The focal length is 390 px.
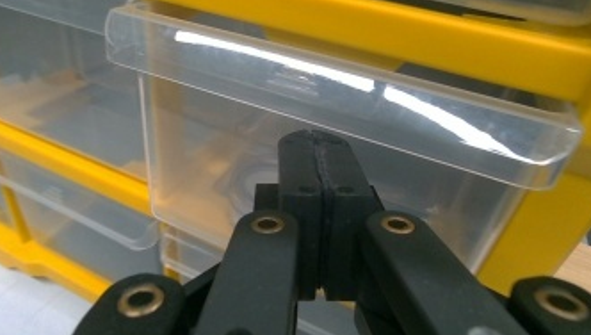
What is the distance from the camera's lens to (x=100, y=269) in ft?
0.76

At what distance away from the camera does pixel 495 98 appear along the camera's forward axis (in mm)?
92

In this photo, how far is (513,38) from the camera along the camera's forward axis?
86mm

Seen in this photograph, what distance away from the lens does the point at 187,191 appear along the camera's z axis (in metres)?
0.16

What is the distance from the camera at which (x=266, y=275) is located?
6.1 cm

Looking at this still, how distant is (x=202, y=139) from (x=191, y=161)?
14mm

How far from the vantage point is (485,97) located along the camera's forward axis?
92mm

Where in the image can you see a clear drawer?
(374, 122)

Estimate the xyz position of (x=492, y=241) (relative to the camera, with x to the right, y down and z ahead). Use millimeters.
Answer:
(56, 21, 113)

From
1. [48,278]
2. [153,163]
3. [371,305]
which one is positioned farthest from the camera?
[48,278]

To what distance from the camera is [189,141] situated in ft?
0.48

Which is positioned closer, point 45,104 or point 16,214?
point 45,104

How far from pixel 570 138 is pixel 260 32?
3.18 inches

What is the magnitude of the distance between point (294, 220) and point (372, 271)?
1.7cm

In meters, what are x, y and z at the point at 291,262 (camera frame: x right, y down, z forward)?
(-0.001, 0.016, 0.064)

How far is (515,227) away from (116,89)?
14.6 centimetres

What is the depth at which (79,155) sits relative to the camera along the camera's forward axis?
0.593 ft

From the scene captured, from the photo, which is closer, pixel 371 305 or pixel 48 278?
pixel 371 305
